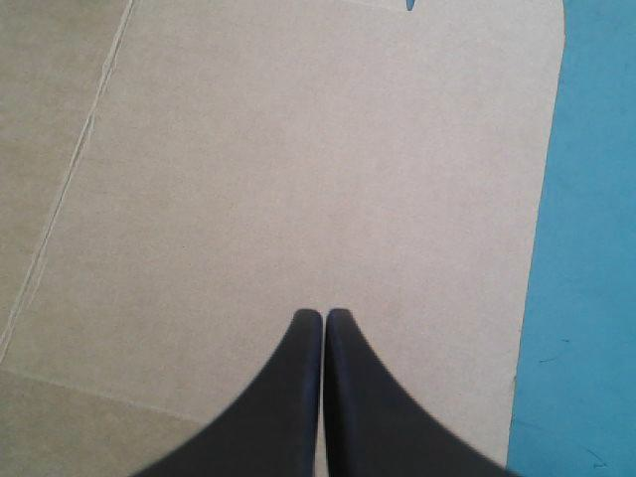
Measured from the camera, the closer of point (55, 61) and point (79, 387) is point (79, 387).
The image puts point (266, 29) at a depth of 32.8 cm.
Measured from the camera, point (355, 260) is 29.0 cm away.
